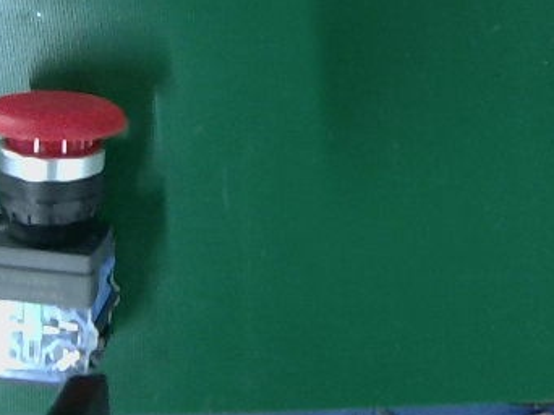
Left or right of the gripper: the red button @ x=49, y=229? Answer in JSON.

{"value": "left"}

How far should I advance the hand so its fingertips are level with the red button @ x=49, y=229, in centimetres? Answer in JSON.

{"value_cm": 5.3}

